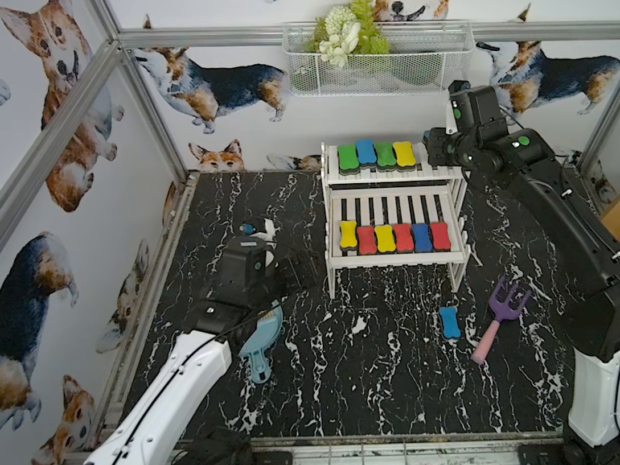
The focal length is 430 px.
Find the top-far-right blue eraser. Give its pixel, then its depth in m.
(451, 329), 0.914 m
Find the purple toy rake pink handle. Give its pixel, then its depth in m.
(510, 307), 0.959 m
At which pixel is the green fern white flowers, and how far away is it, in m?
(341, 29), 0.814 m
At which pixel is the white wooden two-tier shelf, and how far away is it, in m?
(381, 210), 0.979 m
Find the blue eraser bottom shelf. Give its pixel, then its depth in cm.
(422, 242), 89.6 cm
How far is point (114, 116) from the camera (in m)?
0.945
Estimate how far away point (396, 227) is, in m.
0.923
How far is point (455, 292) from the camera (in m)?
0.984
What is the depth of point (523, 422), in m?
0.815
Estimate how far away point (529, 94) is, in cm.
110.7
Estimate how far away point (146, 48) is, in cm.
97.6
